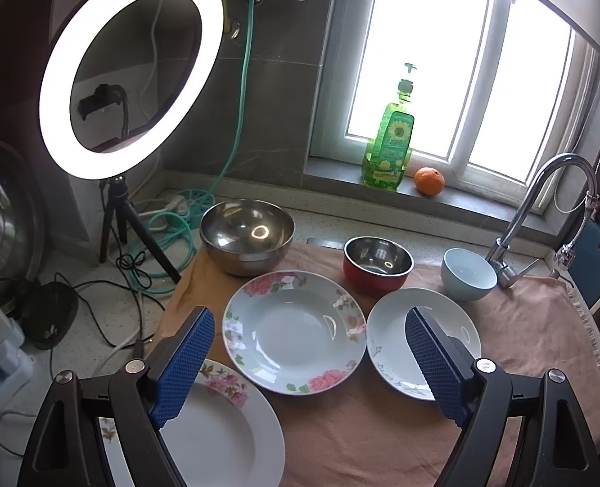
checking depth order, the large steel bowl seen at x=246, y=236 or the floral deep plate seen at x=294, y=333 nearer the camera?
floral deep plate
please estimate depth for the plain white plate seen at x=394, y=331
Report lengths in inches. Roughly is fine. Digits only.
14
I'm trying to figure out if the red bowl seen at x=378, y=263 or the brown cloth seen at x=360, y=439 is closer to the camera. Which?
brown cloth
